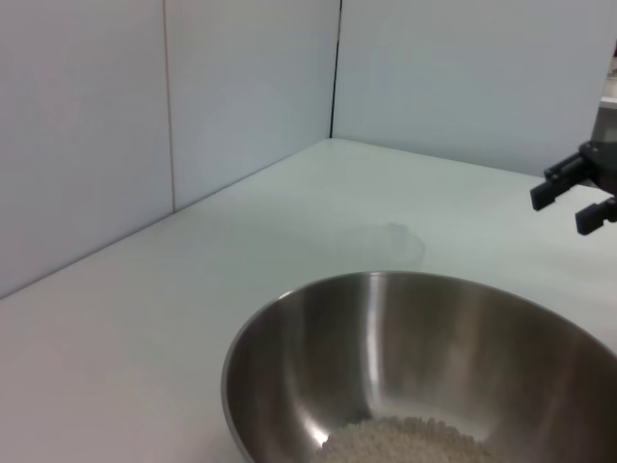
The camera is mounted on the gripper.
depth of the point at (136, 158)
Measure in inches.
24.0 inches, roughly.

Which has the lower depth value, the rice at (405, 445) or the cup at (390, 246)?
The rice is closer.

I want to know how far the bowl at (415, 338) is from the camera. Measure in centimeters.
It's 41.2 centimeters away.

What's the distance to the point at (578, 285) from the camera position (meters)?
About 0.575 meters from the camera.

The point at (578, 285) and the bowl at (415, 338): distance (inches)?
My estimate is 9.9 inches.

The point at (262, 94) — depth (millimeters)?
Close to 783 millimeters.

